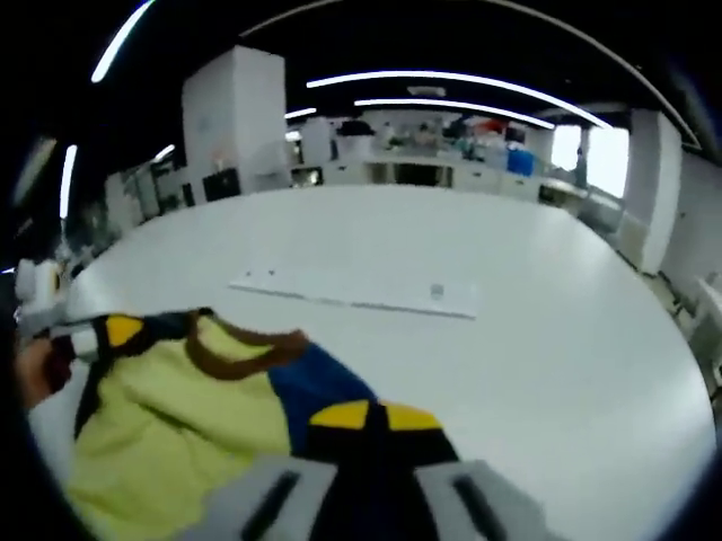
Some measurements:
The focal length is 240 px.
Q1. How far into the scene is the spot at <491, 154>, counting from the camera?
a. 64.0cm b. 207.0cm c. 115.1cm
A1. b

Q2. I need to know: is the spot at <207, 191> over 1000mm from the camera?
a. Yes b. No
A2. a

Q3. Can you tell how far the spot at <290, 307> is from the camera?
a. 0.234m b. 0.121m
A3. a

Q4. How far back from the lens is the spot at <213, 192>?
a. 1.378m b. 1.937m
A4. b

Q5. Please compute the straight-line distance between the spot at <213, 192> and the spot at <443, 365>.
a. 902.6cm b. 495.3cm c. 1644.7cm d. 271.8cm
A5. d

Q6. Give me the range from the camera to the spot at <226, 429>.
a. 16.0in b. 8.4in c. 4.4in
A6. c

